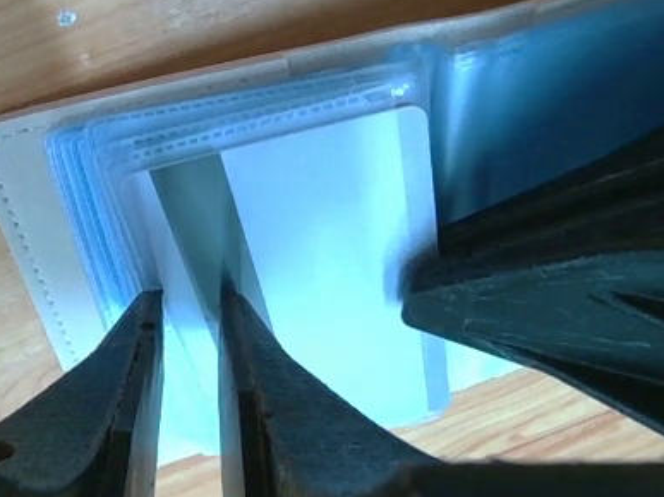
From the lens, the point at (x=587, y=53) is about 16 cm away.
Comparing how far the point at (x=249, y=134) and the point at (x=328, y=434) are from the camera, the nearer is the point at (x=328, y=434).
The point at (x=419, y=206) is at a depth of 16 cm.
